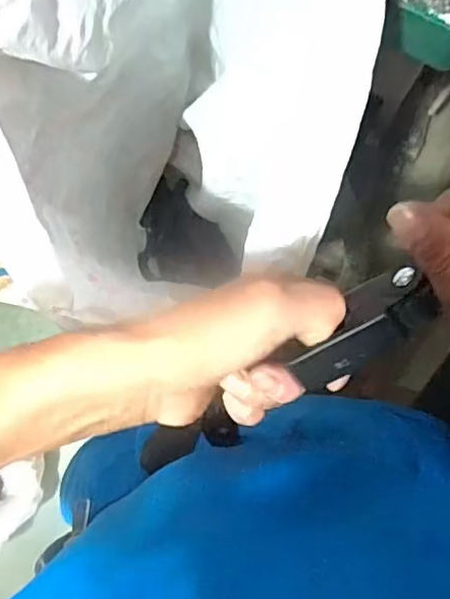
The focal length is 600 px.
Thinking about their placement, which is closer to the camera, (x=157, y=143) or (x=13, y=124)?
(x=13, y=124)

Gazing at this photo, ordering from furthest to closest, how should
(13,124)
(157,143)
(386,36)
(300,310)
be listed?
(157,143) → (13,124) → (386,36) → (300,310)

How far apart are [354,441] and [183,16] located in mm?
594

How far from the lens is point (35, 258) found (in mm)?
432

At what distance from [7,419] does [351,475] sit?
189 millimetres

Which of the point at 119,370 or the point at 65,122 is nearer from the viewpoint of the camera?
the point at 119,370

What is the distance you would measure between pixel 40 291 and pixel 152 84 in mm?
484

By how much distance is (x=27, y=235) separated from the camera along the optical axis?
43.3cm

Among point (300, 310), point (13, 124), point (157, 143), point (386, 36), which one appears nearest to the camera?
point (300, 310)

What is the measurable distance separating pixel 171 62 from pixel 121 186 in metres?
0.236

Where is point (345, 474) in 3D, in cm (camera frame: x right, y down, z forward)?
(7.0, 10.1, 32.9)

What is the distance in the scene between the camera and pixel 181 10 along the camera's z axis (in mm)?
758

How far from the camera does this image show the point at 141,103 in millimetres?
851

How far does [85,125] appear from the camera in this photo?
0.754 meters

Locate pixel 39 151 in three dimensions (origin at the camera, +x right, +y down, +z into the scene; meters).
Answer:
(-0.185, -0.141, 0.642)

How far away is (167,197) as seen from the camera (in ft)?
3.866

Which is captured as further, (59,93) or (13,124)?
(59,93)

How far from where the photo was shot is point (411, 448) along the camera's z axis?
379mm

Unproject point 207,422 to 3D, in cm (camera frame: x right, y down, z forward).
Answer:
(-1.1, 7.5, 34.9)

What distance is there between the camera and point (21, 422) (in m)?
0.264

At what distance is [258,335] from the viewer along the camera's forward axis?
0.254 meters

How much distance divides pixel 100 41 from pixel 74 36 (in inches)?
1.42

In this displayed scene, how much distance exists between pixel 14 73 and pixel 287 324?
0.372 metres
